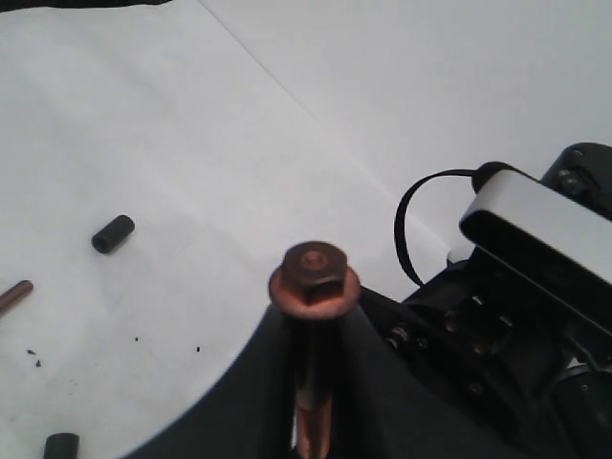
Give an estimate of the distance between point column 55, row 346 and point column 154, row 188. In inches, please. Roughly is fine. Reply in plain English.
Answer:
Taking depth into account, point column 55, row 346 and point column 154, row 188 are 7 inches apart.
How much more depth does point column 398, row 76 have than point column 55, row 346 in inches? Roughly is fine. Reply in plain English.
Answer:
Point column 398, row 76 sits deeper in the scene than point column 55, row 346, by 15 inches.
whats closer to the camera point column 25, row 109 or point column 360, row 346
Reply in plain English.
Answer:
In the comparison between point column 25, row 109 and point column 360, row 346, the closer to the camera is point column 360, row 346.
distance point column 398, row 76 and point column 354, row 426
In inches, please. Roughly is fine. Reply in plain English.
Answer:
Measured in 3D, the distance from point column 398, row 76 to point column 354, row 426 is 26 inches.
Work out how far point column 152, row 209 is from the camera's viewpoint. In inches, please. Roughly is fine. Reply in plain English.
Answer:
Measured from the camera, point column 152, row 209 is 17 inches away.
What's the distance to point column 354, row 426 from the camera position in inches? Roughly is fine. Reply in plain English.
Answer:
The depth of point column 354, row 426 is 3 inches.
